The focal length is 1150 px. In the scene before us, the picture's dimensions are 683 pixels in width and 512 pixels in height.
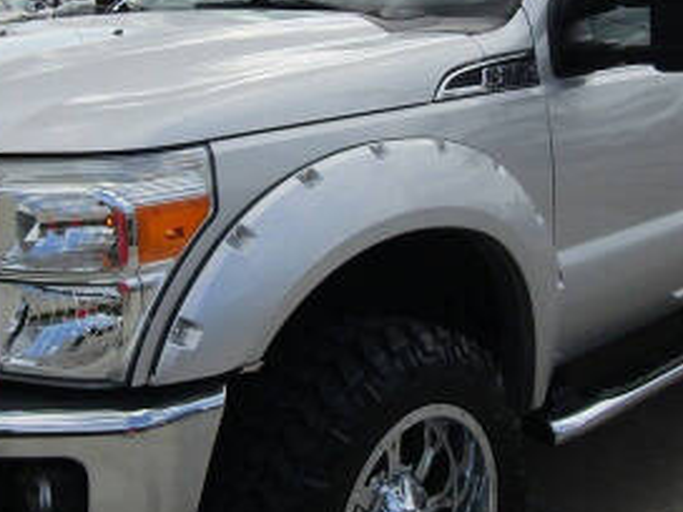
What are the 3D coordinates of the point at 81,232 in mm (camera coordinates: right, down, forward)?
(-427, -40, 1896)

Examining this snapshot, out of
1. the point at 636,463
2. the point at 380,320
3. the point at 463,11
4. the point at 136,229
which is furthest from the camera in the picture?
the point at 636,463

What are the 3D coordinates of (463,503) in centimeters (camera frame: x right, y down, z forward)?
(26, 52, 249)

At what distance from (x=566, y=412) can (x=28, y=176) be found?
1.52 meters

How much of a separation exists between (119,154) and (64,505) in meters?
0.58

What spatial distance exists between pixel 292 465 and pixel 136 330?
39cm

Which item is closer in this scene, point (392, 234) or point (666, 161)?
point (392, 234)

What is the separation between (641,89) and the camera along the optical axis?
2.96 metres

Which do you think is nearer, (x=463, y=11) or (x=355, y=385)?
(x=355, y=385)

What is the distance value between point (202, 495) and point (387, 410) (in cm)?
37

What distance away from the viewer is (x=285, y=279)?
200 centimetres

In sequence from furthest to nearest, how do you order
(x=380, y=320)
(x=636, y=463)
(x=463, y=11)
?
1. (x=636, y=463)
2. (x=463, y=11)
3. (x=380, y=320)

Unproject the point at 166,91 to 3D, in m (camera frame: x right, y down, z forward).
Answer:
(-0.32, -0.30, 2.09)

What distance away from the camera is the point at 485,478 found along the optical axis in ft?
8.15

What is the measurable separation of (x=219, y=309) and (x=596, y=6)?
4.18 feet

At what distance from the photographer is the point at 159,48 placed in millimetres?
2479

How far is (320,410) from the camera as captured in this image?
83.0 inches

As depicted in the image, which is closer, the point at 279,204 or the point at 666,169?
the point at 279,204

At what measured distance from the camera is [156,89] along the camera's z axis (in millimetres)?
2110

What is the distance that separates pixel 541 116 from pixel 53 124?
1178 millimetres

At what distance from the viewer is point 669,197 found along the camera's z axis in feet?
10.2

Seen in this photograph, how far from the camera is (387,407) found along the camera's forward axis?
2.17 metres

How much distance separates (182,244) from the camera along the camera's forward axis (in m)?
1.94
